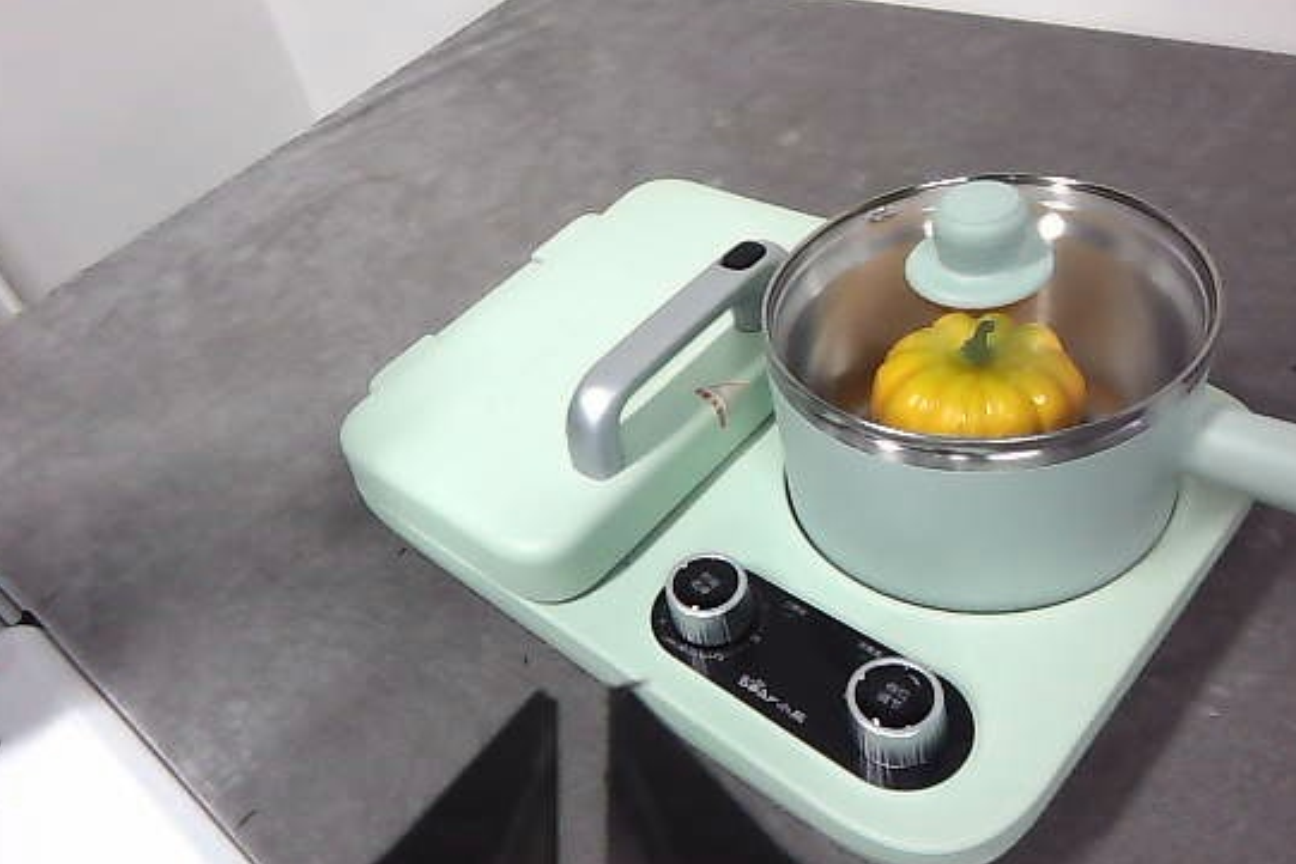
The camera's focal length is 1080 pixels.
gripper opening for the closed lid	3.9 inches
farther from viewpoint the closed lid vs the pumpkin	the pumpkin
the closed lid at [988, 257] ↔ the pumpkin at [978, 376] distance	2.8 inches
